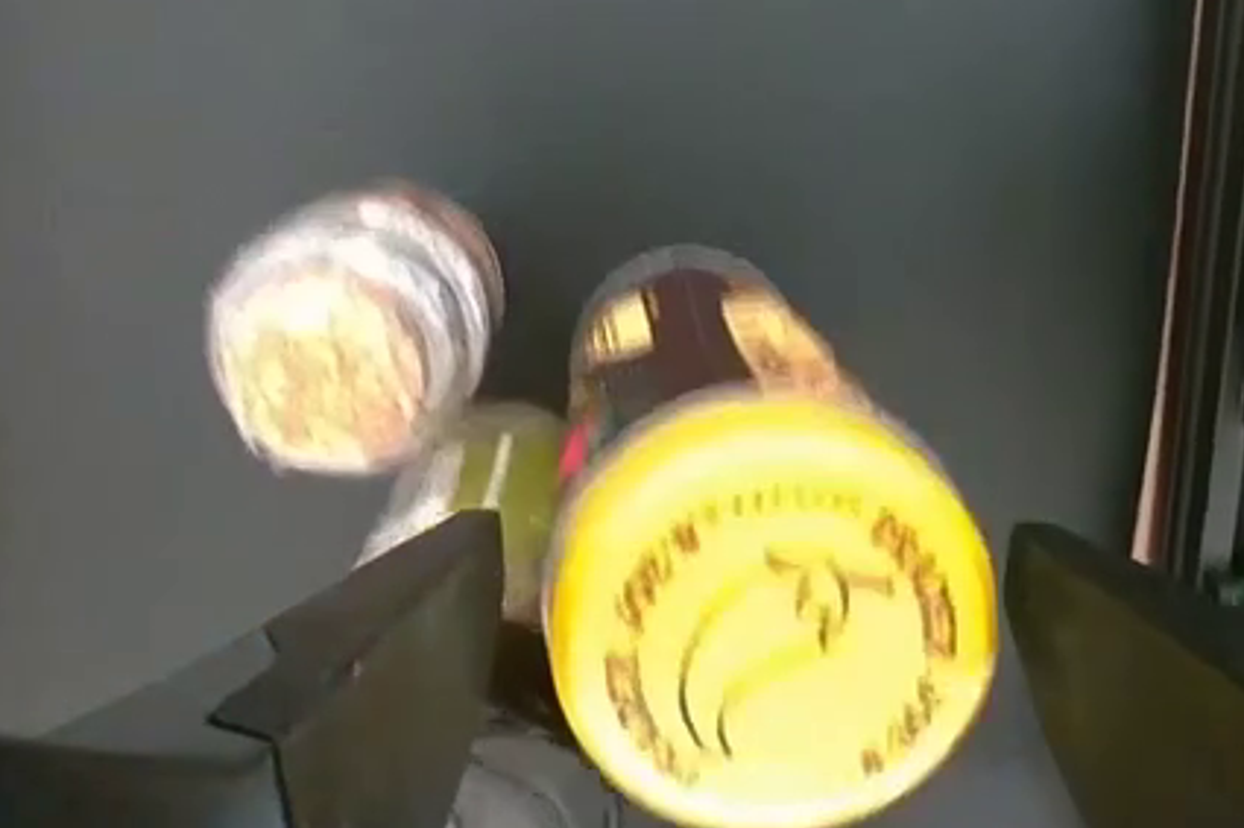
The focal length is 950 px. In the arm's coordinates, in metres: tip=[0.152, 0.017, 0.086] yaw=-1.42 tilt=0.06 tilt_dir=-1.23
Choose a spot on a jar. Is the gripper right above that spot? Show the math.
Jar: pixel (355, 305)
Spot straight below the gripper: (765, 547)
Gap right in the picture ≈ -0.055 m
Gap up in the picture ≈ 0.018 m
Picture right, in the arm's axes = (cos(yaw), sin(yaw)) = (cos(-1.42), sin(-1.42)) = (0.150, -0.989)
Picture up, in the arm's axes = (-sin(yaw), cos(yaw)) = (0.989, 0.150)
Move = gap right * picture right + gap up * picture up = -0.055 * (0.150, -0.989) + 0.018 * (0.989, 0.150) = (0.010, 0.057) m
New position = tip + move = (0.152, 0.017) + (0.010, 0.057) = (0.162, 0.074) m
Distance to move = sqrt(0.010^2 + 0.057^2) = 0.058 m
Lined up (within 0.02 m)? 0.058 >= 0.02, so no
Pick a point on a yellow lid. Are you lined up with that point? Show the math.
Yellow lid: pixel (771, 621)
Spot straight below the gripper: (765, 547)
Gap right in the picture ≈ -0.002 m
Gap up in the picture ≈ -0.001 m
Picture right, in the arm's axes = (cos(yaw), sin(yaw)) = (cos(-1.42), sin(-1.42)) = (0.150, -0.989)
Picture up, in the arm's axes = (-sin(yaw), cos(yaw)) = (0.989, 0.150)
Move = gap right * picture right + gap up * picture up = -0.002 * (0.150, -0.989) + (-0.001) * (0.989, 0.150) = (-0.001, 0.002) m
New position = tip + move = (0.152, 0.017) + (-0.001, 0.002) = (0.151, 0.019) m
Distance to move = sqrt((-0.001)^2 + 0.002^2) = 0.002 m
Lined up (within 0.02 m)? 0.002 < 0.02, so yes
